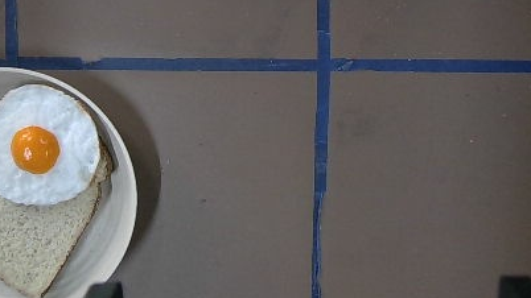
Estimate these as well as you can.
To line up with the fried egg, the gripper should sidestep left.
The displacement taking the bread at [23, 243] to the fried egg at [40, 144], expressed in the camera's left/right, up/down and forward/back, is 1 inch to the right, 3 inches up and 1 inch back.
